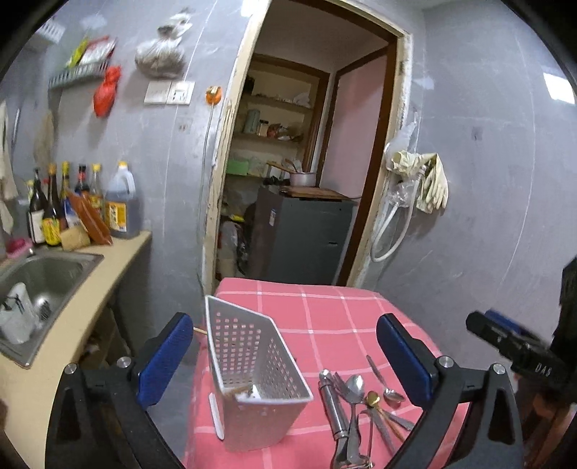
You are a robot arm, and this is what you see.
Camera-to-spot at (x=242, y=223) range, in mm? Roughly is fine.
=> about 1938 mm
What is the range offset of the pink checked tablecloth located at (x=324, y=310) behind the white perforated basket located at (x=252, y=375), in mm? Roughly is fine.
=> about 209 mm
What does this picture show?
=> A kitchen with robot arms around a table that has a pink cloth, a perforated plastic basket and scattered utensils, with a sink and bottles on the left and a doorway behind.
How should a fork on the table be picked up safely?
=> By the handle, away from the tines
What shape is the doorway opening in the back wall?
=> Tall rectangle
